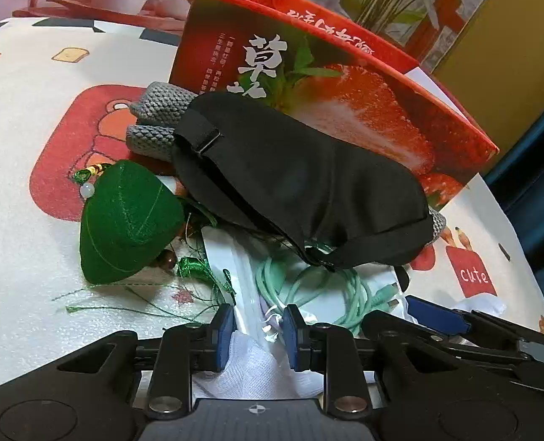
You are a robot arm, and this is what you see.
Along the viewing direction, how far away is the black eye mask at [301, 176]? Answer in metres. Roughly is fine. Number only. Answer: 0.21
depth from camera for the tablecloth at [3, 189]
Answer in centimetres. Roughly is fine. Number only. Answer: 16
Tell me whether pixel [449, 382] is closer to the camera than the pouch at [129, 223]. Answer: yep
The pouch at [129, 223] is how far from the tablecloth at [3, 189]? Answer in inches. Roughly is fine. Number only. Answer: 5
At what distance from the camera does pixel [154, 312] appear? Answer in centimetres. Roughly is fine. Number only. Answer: 16
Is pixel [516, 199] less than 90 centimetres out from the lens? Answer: yep
